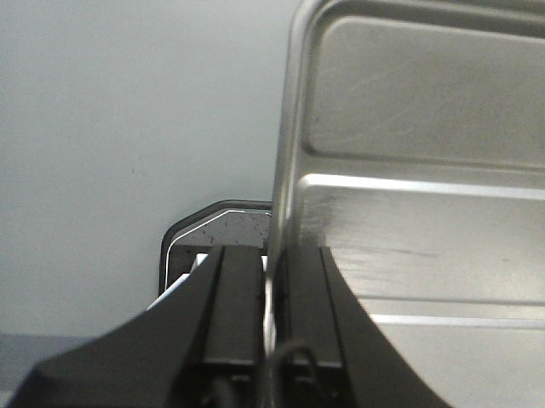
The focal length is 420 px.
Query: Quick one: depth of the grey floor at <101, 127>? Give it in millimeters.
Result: 846 mm
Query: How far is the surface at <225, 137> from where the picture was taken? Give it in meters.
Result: 0.884 m
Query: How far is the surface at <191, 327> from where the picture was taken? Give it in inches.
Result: 2.9 in
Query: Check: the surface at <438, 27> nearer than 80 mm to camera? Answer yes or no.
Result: no
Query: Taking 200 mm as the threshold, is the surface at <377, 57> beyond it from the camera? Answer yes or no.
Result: no
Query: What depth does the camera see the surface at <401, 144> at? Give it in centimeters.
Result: 12.1 cm
